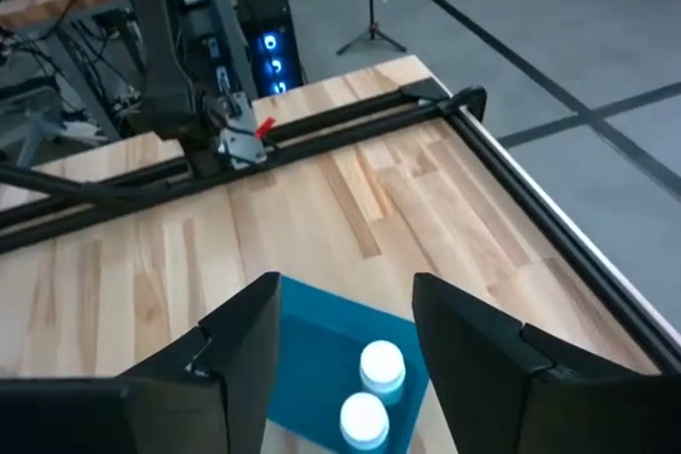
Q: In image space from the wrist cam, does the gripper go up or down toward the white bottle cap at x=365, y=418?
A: down
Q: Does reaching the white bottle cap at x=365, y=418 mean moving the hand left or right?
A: right
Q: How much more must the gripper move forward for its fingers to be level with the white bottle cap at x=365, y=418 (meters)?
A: 0.150 meters
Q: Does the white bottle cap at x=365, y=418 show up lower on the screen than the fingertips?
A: yes
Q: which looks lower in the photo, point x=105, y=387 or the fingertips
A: point x=105, y=387
